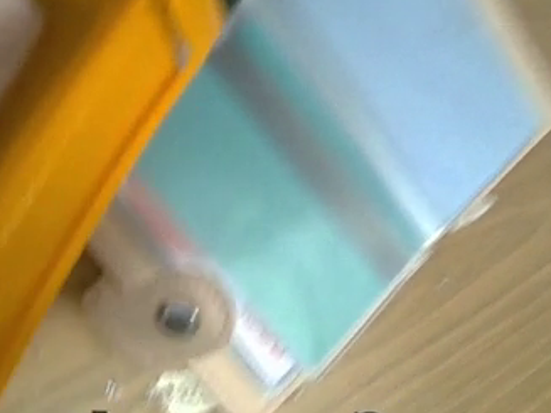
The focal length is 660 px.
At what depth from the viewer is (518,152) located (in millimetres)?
241

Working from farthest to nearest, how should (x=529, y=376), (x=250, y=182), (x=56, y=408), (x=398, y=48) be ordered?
1. (x=529, y=376)
2. (x=398, y=48)
3. (x=250, y=182)
4. (x=56, y=408)

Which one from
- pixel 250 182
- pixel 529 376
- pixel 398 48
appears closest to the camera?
pixel 250 182

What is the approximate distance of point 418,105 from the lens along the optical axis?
0.726 feet

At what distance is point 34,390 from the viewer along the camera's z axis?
165 mm

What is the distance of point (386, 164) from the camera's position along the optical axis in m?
0.215

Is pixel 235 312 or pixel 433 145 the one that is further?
pixel 433 145

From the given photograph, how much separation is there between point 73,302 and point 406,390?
0.112 m

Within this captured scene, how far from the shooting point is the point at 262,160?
0.193m

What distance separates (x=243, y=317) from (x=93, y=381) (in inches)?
1.78

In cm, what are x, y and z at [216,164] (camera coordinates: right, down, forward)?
(-1.7, -1.2, 18.7)

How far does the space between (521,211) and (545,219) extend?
0.039 ft

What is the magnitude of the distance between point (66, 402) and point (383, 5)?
15.4 centimetres

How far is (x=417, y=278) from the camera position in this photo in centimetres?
22.0

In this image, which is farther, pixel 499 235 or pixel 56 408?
pixel 499 235

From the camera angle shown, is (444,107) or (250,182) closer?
(250,182)

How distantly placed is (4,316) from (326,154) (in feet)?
0.360

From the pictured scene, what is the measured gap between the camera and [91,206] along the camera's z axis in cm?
13.9

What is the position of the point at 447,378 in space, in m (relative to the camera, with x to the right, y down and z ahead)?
(0.057, 0.057, 0.224)

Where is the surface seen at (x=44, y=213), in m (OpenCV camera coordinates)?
(-0.046, 0.001, 0.130)

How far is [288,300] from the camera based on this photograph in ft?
0.640

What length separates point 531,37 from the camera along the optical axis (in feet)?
0.806

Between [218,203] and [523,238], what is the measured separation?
0.385 ft
